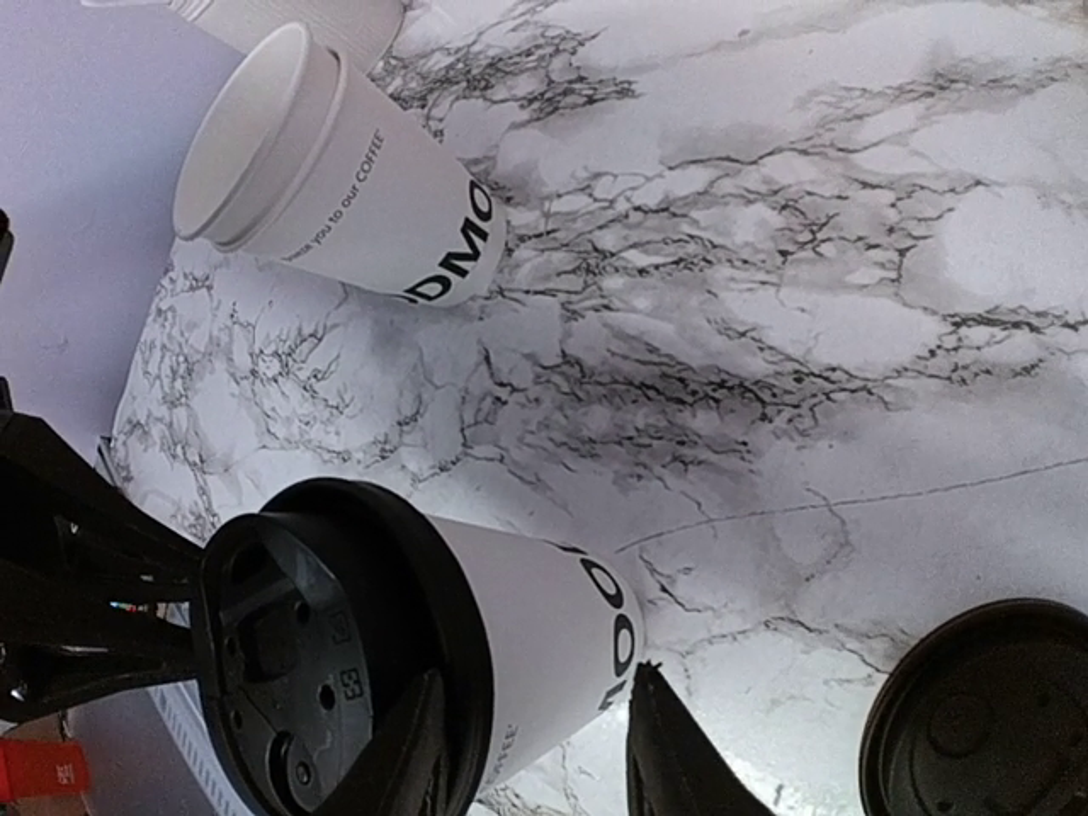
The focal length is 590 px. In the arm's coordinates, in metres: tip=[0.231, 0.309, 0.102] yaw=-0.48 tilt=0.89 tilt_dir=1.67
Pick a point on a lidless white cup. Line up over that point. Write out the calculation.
Lidless white cup: pixel (308, 174)
Spot straight below the gripper: (706, 626)
Gap right in the picture ≈ -0.080 m
Gap up in the picture ≈ 0.139 m
Picture right, in the arm's axes = (cos(yaw), sin(yaw)) = (cos(-0.48), sin(-0.48)) = (0.887, -0.462)
Picture up, in the arm's axes = (-sin(yaw), cos(yaw)) = (0.462, 0.887)
Move = gap right * picture right + gap up * picture up = -0.080 * (0.887, -0.462) + 0.139 * (0.462, 0.887) = (-0.007, 0.160) m
New position = tip + move = (0.231, 0.309) + (-0.007, 0.160) = (0.224, 0.469) m
Length of the move = sqrt((-0.007)^2 + 0.160^2) = 0.160 m
Lined up already (within 0.02 m)? 0.160 >= 0.02, so no
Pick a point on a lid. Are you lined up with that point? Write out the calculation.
Lid: pixel (976, 730)
Spot straight below the gripper: (706, 626)
Gap right in the picture ≈ 0.085 m
Gap up in the picture ≈ -0.030 m
Picture right, in the arm's axes = (cos(yaw), sin(yaw)) = (cos(-0.48), sin(-0.48)) = (0.887, -0.462)
Picture up, in the arm's axes = (-sin(yaw), cos(yaw)) = (0.462, 0.887)
Move = gap right * picture right + gap up * picture up = 0.085 * (0.887, -0.462) + (-0.030) * (0.462, 0.887) = (0.062, -0.066) m
New position = tip + move = (0.231, 0.309) + (0.062, -0.066) = (0.293, 0.243) m
Length of the move = sqrt(0.062^2 + (-0.066)^2) = 0.091 m
Lined up (within 0.02 m)? 0.091 >= 0.02, so no
